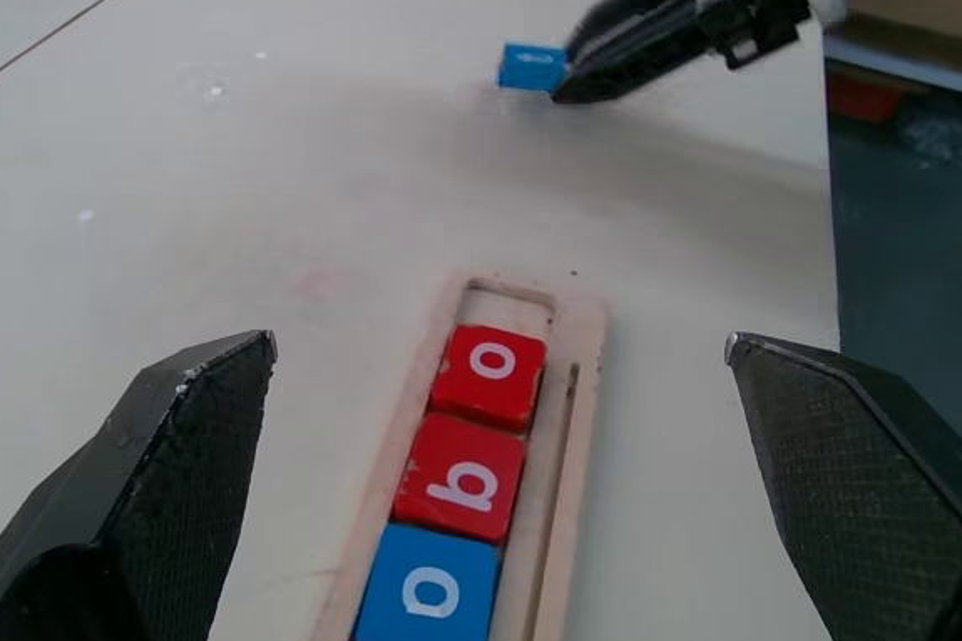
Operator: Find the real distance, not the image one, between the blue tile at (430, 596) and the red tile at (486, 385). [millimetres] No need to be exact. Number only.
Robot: 64
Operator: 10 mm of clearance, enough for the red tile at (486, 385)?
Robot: No
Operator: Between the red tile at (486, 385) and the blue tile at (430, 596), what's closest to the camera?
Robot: blue tile
